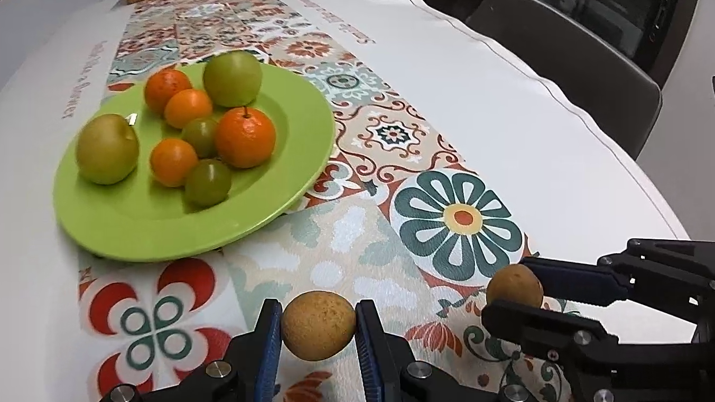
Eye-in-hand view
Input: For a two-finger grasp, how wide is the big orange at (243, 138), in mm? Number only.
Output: 39
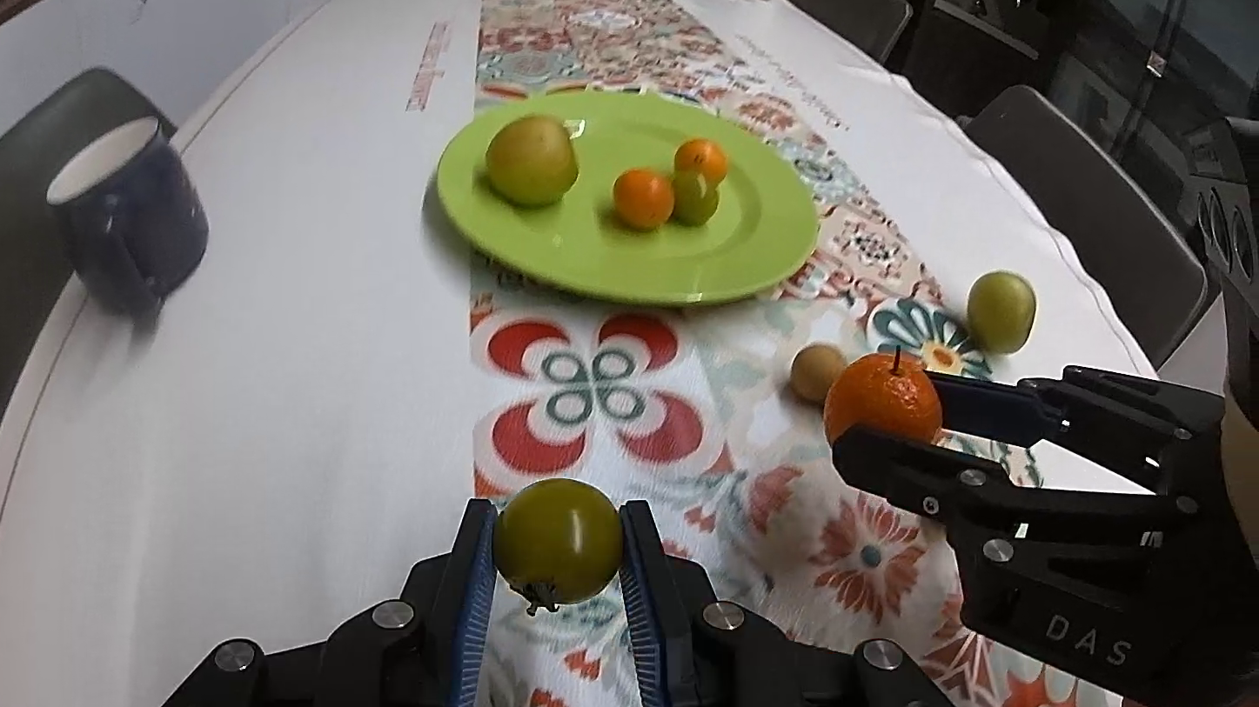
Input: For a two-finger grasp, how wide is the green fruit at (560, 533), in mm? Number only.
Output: 27
